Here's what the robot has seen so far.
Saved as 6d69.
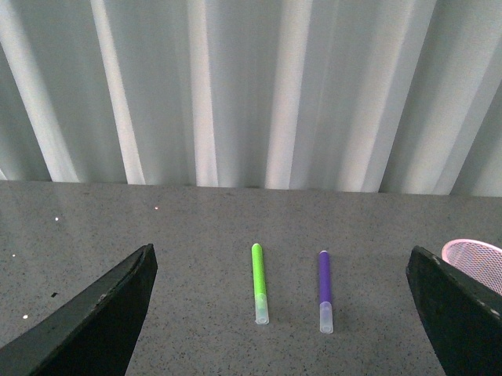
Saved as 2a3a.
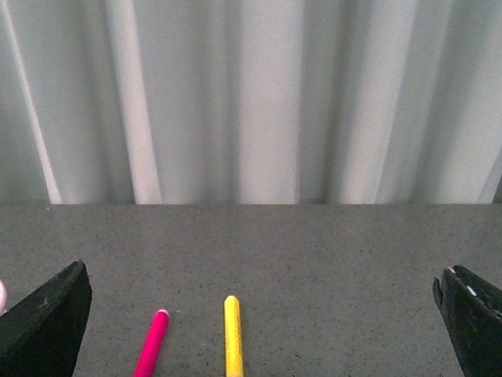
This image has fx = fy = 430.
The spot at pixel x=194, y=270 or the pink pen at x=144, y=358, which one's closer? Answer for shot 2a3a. The pink pen at x=144, y=358
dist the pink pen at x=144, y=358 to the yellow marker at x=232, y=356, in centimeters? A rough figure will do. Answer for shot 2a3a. Around 8 centimeters
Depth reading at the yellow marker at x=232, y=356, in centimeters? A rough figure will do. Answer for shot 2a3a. Around 40 centimeters
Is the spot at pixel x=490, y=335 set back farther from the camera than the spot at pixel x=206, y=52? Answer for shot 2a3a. No
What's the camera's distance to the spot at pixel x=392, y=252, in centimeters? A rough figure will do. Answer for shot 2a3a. Around 56 centimeters
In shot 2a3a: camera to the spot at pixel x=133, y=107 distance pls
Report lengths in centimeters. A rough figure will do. Around 57 centimeters
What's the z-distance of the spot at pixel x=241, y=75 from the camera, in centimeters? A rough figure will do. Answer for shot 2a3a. Around 57 centimeters
